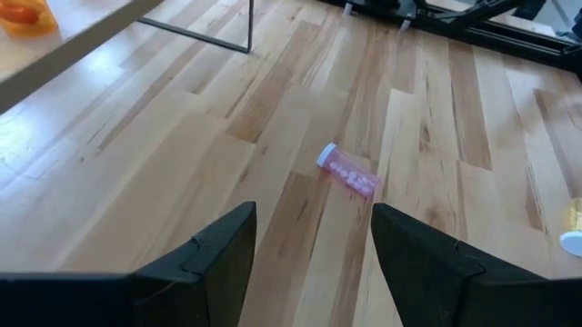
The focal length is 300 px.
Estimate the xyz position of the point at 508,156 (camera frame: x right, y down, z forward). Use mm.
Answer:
(264, -11, 357)

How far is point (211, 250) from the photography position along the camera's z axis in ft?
0.223

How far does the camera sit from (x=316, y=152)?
322 mm

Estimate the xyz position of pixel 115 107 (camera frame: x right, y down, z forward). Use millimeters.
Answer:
(-194, -64, 321)

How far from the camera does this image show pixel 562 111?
0.431 meters

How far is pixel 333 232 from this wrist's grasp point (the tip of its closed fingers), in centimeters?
16.5

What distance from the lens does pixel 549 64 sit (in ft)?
1.662

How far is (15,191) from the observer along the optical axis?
0.249m

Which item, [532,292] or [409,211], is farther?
[409,211]

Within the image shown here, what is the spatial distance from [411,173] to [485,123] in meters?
0.158

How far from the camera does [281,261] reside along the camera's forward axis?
245 mm

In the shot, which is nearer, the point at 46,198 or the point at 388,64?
the point at 46,198

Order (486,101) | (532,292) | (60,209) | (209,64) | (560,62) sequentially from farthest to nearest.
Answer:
1. (560,62)
2. (486,101)
3. (209,64)
4. (60,209)
5. (532,292)

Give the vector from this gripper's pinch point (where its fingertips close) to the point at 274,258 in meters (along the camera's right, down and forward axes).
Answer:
(-0.026, 0.058, 0.136)

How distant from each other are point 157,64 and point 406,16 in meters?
0.408

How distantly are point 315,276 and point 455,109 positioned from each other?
0.307m

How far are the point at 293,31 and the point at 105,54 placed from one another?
0.267 meters

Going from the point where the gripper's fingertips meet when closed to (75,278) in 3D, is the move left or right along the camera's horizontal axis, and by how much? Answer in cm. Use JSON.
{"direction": "left", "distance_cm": 3.6}

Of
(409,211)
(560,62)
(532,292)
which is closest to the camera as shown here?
(532,292)

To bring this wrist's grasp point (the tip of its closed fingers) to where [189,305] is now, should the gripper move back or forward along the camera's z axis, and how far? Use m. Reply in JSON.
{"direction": "back", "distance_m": 0.060}

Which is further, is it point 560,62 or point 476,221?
point 560,62

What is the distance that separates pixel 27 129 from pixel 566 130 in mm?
651

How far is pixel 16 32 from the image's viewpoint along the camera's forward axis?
14.6cm

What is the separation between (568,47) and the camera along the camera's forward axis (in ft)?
1.645

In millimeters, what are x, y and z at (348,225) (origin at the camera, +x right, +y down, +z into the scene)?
(52, 55, 273)

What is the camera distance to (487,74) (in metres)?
0.466

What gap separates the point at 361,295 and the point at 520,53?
1.739 feet
